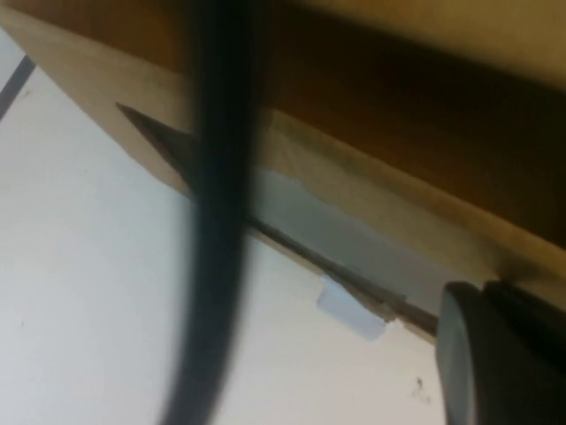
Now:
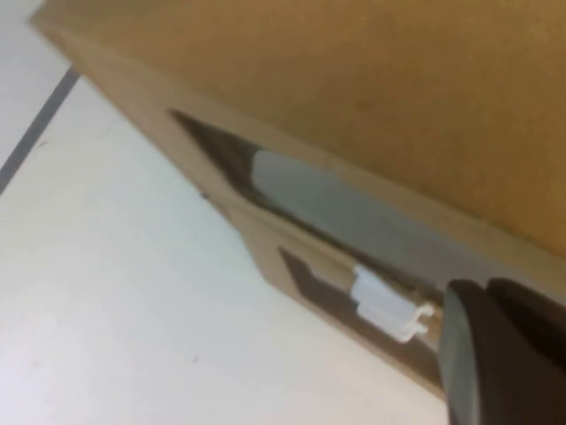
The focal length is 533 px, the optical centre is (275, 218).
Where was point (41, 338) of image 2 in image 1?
[25, 296]
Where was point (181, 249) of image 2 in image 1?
[170, 202]
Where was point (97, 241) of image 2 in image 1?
[81, 196]
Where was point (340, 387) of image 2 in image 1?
[338, 333]
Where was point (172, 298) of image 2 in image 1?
[162, 252]
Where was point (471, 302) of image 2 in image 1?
on the gripper
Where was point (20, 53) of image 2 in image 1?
out of view
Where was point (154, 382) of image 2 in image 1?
[147, 336]
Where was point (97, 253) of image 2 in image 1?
[81, 209]
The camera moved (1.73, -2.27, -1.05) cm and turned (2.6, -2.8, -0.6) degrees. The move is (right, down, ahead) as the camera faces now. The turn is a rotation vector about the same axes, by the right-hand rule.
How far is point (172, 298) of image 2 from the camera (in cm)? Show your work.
Match in image 1: (162, 252)
Lens distortion: small
With the camera's turn undone = (162, 252) rotated by (-2.6, 2.8, 0.6) degrees = (188, 275)
Shift in y = 275 - 298 = -23 px
Pixels from centre = 275 - 218 = 57 px
Depth = (focal length * move down - pixels from centre * move ahead) / shift = (533 * (-2.27) - 57 * (-1.05)) / (-23) = (-1209.91 - (-59.85)) / (-23) = -1150.06 / (-23) = 50.0 cm
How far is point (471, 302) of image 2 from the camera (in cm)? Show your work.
Match in image 1: it moves with the camera, so can't triangulate
Estimated depth: about 10.1 cm
